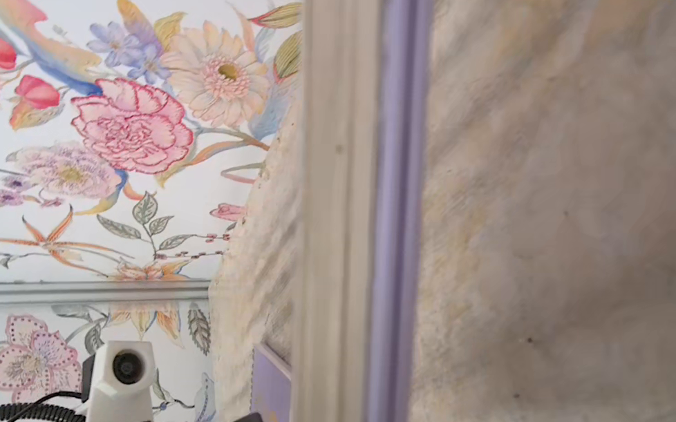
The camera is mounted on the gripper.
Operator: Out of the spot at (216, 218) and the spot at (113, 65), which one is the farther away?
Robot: spot at (216, 218)
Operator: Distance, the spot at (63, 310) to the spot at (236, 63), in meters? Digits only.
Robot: 0.614
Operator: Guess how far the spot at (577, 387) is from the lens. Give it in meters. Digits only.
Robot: 0.183
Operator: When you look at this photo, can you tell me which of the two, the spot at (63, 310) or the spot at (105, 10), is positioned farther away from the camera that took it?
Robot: spot at (63, 310)
